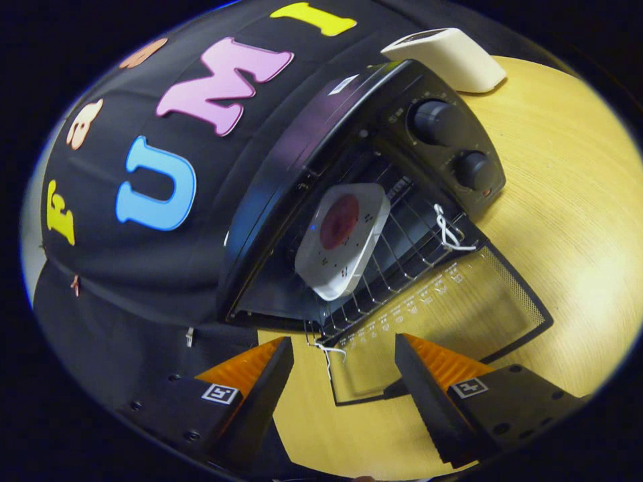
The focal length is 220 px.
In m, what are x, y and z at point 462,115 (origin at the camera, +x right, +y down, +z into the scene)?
(0.090, -0.099, 0.100)

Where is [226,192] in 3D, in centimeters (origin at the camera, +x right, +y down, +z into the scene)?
(-31.2, -18.1, 65.1)

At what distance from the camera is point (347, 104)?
0.112m

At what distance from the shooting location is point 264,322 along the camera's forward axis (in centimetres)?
23.8

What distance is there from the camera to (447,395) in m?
0.056

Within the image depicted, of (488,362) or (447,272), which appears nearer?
(488,362)

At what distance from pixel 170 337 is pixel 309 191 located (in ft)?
3.353

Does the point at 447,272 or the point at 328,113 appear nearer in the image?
the point at 328,113

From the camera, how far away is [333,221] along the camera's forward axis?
27.8 centimetres

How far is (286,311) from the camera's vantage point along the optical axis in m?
0.262

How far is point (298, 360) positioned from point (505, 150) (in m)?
0.552

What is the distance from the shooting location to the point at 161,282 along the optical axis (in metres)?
0.717

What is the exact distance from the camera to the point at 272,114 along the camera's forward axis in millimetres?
533

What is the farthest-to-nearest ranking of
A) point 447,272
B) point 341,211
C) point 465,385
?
point 341,211
point 447,272
point 465,385

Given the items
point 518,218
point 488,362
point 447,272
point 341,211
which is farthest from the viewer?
point 341,211

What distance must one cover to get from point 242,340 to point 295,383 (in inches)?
24.30

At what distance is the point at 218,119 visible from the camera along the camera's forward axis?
0.502 m

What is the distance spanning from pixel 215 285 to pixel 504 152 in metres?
0.969

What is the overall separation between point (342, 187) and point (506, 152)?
0.770 feet

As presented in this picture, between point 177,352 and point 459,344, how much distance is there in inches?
41.29

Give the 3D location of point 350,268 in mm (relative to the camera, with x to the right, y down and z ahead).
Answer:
(29, 32, 221)

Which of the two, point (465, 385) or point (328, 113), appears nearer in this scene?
point (465, 385)

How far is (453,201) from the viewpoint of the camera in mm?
171
